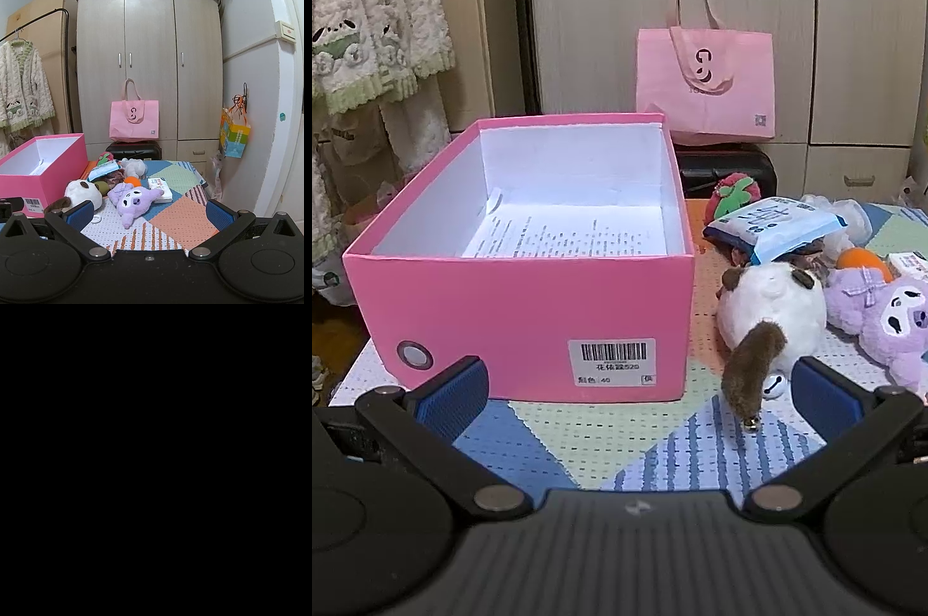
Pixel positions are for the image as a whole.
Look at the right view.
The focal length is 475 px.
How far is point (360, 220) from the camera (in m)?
1.09
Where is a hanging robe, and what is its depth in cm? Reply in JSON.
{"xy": [344, 37], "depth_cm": 77.2}
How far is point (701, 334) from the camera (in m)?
0.35
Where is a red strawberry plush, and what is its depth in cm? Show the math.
Position in the image: (732, 192)
Edge pixels: (706, 205), (755, 181)
Apparent size = √((755 - 706)² + (205 - 181)²) = 55 px
True size ≈ 5.7 cm
Depth = focal length · true size / apparent size = 475 · 5.7 / 55 = 49.2 cm
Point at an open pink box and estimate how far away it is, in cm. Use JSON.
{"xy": [528, 315], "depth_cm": 25.1}
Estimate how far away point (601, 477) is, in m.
0.24
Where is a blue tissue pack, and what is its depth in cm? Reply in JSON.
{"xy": [776, 226], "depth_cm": 36.2}
